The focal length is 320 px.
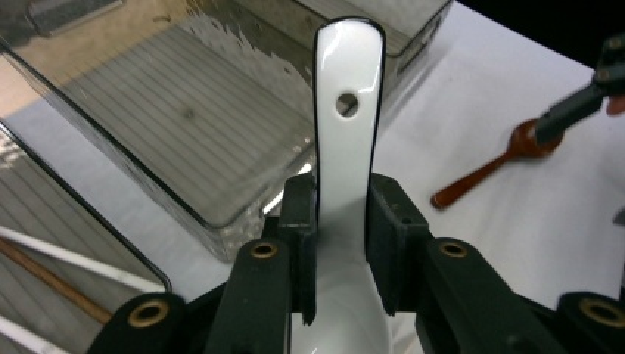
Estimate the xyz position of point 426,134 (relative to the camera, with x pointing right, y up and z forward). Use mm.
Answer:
(118, 42, 325)

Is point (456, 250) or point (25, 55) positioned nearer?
point (456, 250)

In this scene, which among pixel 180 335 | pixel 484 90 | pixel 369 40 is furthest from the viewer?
pixel 484 90

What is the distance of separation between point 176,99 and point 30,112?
120mm

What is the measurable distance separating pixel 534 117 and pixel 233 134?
1.095 feet

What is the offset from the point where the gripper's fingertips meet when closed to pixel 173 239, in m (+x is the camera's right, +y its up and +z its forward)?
(-0.114, -0.041, 0.126)

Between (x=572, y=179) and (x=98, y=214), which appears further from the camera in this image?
(x=572, y=179)

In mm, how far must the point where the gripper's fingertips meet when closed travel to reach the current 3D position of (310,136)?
193

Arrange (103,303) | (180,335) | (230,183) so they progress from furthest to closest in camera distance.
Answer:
(230,183) → (103,303) → (180,335)

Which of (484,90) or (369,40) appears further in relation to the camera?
(484,90)

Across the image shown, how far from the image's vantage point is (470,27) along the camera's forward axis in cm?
42.5

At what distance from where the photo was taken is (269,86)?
31.5cm

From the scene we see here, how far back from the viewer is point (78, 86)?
0.29 m

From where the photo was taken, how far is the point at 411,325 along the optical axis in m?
0.23

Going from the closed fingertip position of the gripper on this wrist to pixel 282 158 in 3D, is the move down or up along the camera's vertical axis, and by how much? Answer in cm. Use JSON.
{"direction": "up", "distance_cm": 2.3}

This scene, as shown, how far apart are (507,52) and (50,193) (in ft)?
1.68

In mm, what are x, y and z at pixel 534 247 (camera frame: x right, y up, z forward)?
(197, -62, 279)

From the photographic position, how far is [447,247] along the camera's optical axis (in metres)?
0.07

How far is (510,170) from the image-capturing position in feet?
1.04

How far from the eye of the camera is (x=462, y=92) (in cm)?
36.4

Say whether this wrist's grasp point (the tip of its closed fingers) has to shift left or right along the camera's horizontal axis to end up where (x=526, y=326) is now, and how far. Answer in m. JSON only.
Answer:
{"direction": "right", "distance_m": 0.022}

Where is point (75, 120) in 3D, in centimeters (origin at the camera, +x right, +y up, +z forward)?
(-17.5, 4.2, 23.5)

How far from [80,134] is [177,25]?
162mm

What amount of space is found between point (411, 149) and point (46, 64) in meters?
0.35

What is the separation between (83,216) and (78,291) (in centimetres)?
5.5

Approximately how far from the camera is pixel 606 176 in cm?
33.2

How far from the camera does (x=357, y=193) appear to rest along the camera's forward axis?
87 millimetres
